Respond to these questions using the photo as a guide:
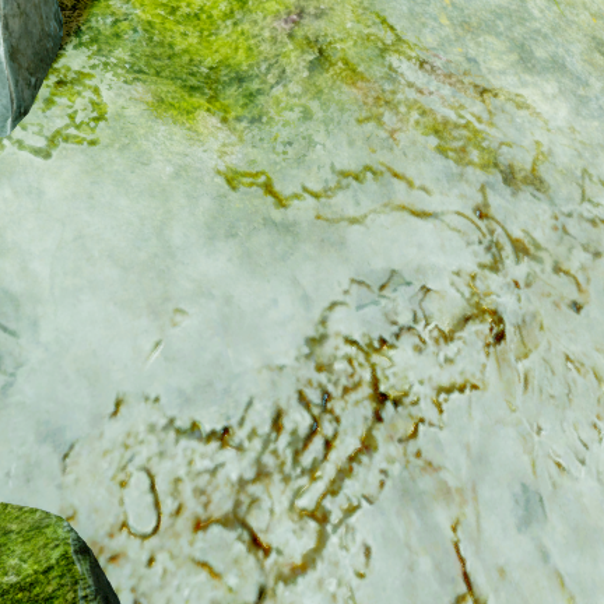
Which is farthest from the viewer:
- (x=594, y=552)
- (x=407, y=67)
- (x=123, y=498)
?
(x=407, y=67)

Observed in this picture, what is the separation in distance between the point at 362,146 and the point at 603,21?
2347 mm

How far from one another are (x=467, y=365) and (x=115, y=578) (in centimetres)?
168

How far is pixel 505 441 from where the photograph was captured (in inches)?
80.9

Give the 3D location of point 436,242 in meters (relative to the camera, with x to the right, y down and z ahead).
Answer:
(0.69, -0.31, 2.22)

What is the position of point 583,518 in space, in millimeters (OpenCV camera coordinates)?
(1280, 972, 1998)

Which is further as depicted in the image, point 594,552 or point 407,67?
point 407,67

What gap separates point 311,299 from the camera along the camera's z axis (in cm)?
211

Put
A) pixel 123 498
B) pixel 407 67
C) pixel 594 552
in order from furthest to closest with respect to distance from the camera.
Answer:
1. pixel 407 67
2. pixel 594 552
3. pixel 123 498

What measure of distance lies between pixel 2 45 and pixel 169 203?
2.89 ft

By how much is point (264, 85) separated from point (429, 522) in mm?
2275

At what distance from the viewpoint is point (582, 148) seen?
2.48m

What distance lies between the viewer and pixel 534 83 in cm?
259

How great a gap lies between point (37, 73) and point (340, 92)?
146 centimetres

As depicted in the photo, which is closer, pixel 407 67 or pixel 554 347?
pixel 554 347

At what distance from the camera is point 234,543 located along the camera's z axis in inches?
72.0

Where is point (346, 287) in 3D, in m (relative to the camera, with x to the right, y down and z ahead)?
(0.22, -0.08, 2.14)

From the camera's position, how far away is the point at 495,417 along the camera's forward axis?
207cm

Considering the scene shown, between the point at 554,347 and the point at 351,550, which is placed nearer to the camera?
the point at 351,550

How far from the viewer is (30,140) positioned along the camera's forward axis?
6.77ft

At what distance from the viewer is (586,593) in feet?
6.35

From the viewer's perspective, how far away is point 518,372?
211 cm

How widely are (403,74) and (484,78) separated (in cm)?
52
